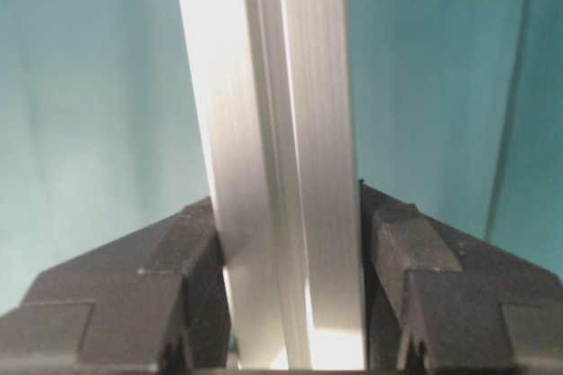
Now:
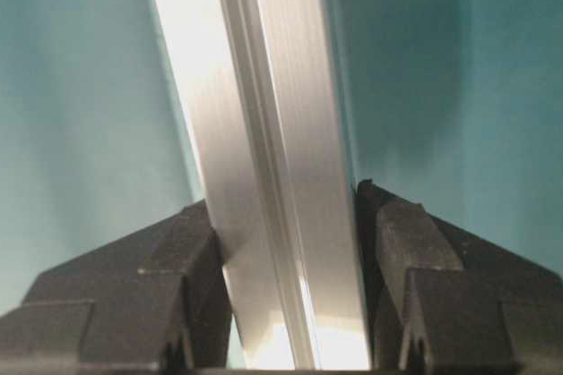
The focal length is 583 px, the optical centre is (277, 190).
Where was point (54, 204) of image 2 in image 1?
[129, 91]
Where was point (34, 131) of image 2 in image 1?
[127, 40]
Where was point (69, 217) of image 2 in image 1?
[137, 101]
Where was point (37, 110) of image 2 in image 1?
[132, 27]
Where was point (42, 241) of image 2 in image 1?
[115, 116]
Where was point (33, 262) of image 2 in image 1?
[105, 130]
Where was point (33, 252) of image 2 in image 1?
[107, 123]
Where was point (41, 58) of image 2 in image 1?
out of view
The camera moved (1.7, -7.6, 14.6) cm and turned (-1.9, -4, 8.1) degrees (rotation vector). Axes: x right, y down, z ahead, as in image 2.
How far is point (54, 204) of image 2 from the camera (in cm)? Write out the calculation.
Match in image 1: (129, 91)
Lens distortion: small
With the camera's turn undone = (129, 91) rotated by (1.9, 4, -8.1) degrees = (157, 92)
Shift in y = 92 - 204 = -112 px
Pixels from centre = 92 - 190 = -98 px
Depth = (focal length * move down - pixels from centre * move ahead) / shift = (583 * (-7.6) - (-98) * 14.6) / (-112) = (-4430.8 - (-1430.8)) / (-112) = -3000 / (-112) = 26.8 cm
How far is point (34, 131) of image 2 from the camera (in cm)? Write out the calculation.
Match in image 1: (127, 40)
Lens distortion: small
With the camera's turn undone = (127, 40) rotated by (1.9, 4, -8.1) degrees = (148, 42)
Shift in x = 148 - 34 = 114 px
Pixels from centre = 148 - 277 = -129 px
Depth = (focal length * move right - pixels from centre * move ahead) / shift = (583 * 1.7 - (-129) * 14.6) / 114 = (991.1 - (-1883.4)) / 114 = 2874.5 / 114 = 25.2 cm
